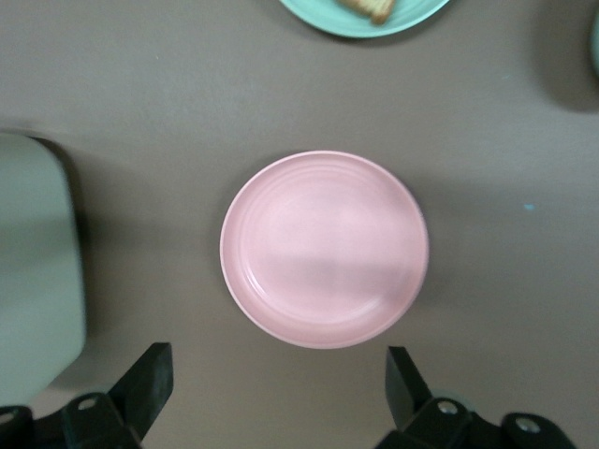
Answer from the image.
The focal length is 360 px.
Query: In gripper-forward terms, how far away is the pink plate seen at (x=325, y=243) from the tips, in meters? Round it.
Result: 0.21 m
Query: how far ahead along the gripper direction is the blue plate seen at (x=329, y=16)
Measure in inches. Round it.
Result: 6 in
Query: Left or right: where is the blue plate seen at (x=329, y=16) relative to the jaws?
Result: right
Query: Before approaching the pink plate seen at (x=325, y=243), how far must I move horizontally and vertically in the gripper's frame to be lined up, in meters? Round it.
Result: 0.03 m right; 0.03 m up
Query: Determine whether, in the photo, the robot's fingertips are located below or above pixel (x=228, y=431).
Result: above
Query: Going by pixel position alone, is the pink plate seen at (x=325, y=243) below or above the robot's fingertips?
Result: above
